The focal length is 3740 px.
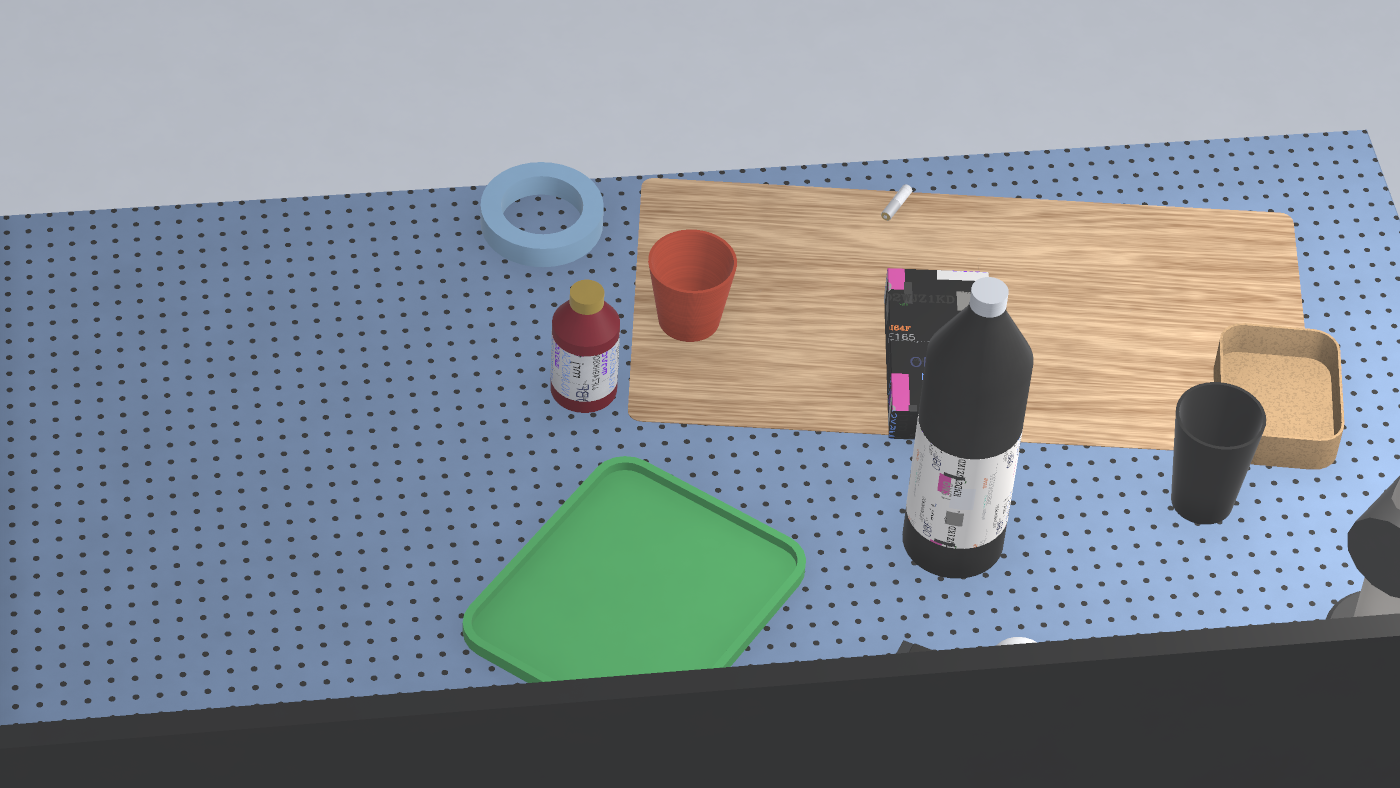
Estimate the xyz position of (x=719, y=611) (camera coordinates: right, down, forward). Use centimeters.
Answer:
(1.7, 18.4, 316.4)

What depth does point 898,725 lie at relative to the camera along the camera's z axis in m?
2.662

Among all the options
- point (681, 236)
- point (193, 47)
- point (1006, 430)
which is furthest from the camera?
point (193, 47)

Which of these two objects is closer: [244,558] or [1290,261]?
[244,558]

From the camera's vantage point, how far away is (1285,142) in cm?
358.9

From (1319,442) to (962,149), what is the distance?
4.989ft

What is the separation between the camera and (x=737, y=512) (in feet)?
10.583

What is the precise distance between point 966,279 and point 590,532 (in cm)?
43.9

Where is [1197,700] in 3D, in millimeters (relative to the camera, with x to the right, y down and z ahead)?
(358, 221, 2689)

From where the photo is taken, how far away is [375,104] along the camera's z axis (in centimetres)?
474.9

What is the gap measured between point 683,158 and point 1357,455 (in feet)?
5.099

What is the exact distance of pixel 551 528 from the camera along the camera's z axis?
3205mm

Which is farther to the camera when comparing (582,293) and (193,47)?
(193,47)

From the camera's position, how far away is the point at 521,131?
4728 mm

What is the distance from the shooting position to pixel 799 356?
336.9cm

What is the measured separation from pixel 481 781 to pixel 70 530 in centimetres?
69.0

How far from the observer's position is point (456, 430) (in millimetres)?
3292
